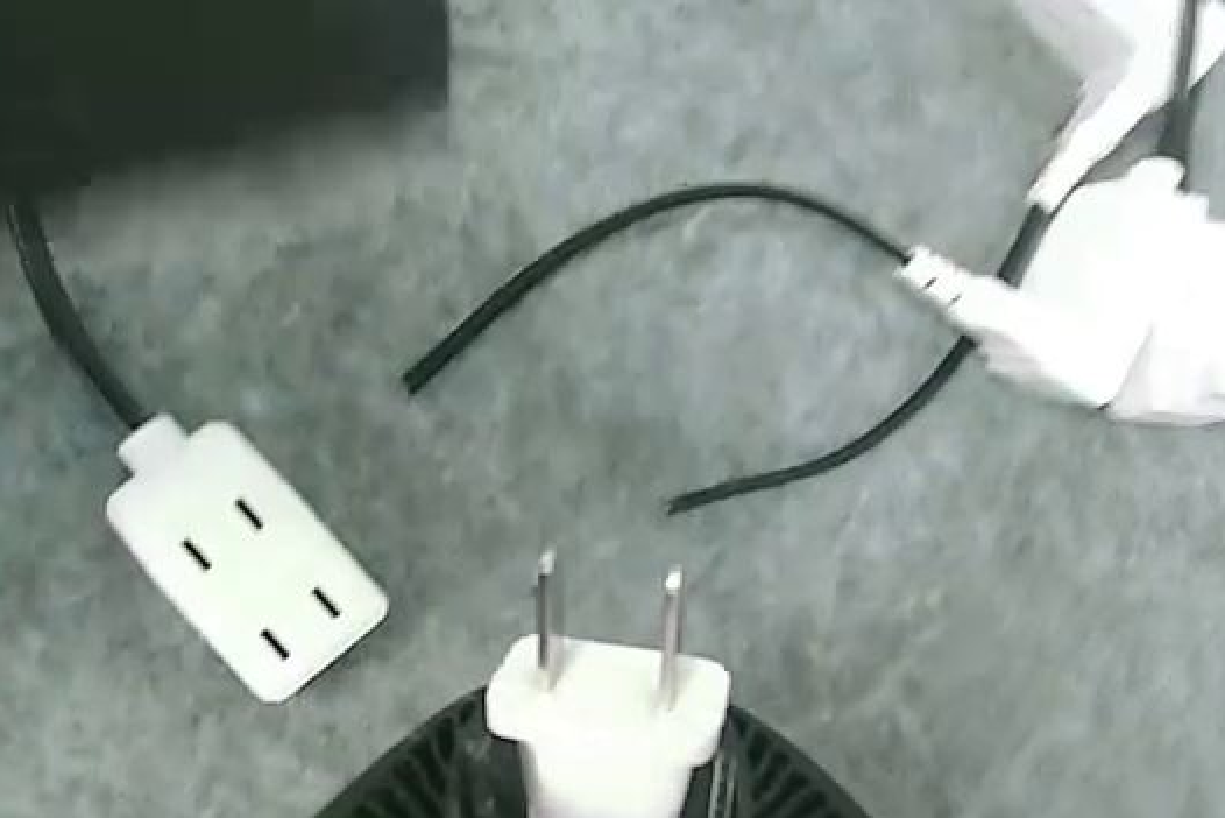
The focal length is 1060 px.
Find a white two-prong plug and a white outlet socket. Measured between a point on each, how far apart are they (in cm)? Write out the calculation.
White two-prong plug: pixel (606, 742), depth ≈ 12.2 cm
White outlet socket: pixel (245, 553), depth ≈ 21.0 cm
Difference in the image plane ≈ 7.7 cm
Depth difference = 21.0 - 12.2 = 8.8 cm
Distance = √(difference in the image plane² + depth difference²) = √(7.7² + 8.8²) = 11.7 cm
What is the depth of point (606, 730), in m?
0.123
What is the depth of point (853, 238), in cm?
26.3
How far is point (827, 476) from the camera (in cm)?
26.1
